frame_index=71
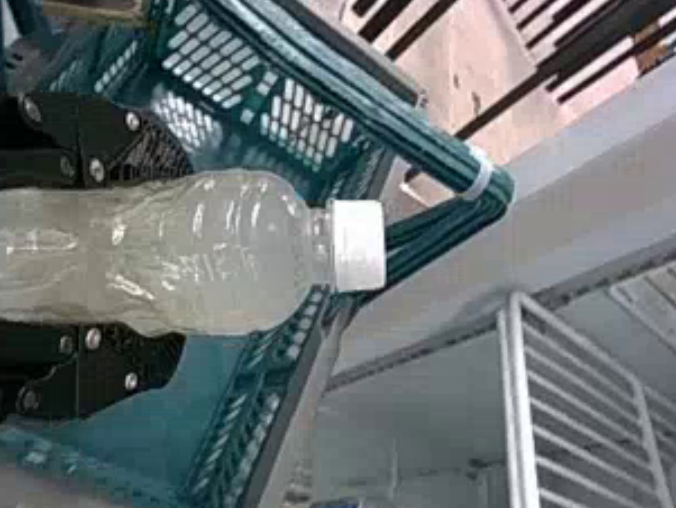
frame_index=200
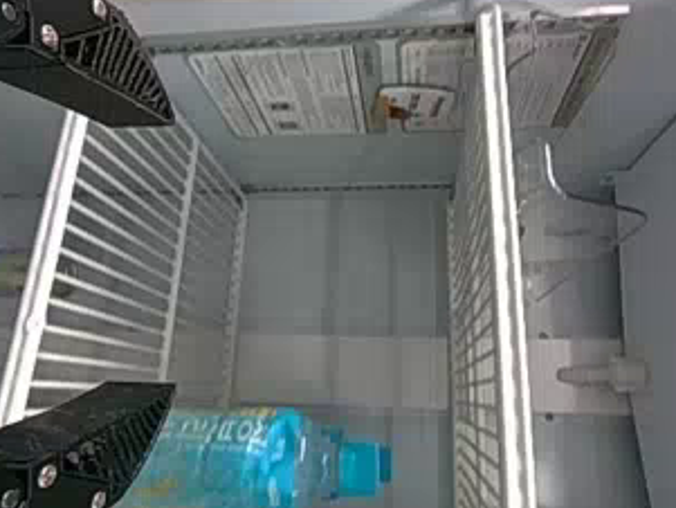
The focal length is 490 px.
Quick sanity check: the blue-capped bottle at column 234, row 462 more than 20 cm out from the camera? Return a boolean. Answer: True
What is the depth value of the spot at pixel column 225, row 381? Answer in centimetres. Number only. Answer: 59.7
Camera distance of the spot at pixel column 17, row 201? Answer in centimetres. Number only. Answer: 70.3
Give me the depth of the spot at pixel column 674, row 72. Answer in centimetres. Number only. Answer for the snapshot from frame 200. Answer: 39.2
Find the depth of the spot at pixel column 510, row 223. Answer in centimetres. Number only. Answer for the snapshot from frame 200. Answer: 27.0
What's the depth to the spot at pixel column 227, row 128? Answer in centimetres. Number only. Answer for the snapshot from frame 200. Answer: 51.7
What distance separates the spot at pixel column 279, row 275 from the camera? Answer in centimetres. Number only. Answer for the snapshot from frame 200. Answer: 65.0
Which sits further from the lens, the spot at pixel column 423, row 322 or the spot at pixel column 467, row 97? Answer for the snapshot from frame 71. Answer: spot at pixel column 467, row 97
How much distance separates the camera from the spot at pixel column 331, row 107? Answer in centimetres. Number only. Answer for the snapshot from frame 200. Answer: 46.6
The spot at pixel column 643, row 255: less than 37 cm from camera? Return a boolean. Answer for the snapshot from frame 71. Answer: True
